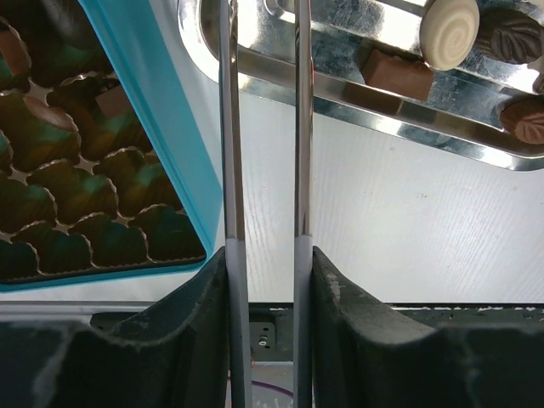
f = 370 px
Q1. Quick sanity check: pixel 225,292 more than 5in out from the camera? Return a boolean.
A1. false

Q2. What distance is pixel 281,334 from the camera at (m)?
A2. 0.405

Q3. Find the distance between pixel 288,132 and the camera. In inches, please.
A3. 9.4

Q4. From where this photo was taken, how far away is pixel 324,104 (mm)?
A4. 215

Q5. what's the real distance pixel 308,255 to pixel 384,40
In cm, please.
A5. 14.0

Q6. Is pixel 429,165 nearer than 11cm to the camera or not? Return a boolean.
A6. false

